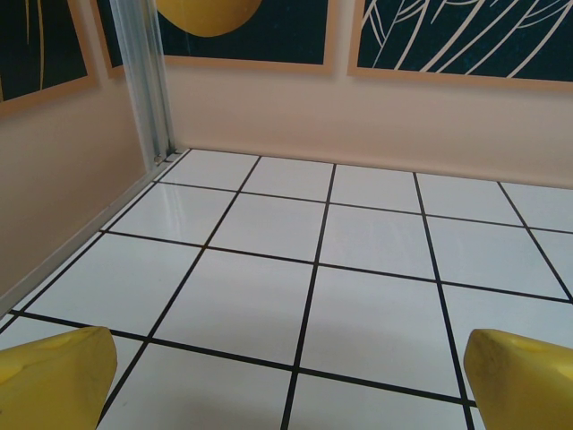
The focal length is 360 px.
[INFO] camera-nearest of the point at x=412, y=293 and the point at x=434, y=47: the point at x=412, y=293
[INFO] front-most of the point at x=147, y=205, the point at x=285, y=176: the point at x=147, y=205
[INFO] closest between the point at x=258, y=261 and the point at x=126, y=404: the point at x=126, y=404
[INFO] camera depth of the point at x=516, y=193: 16 inches
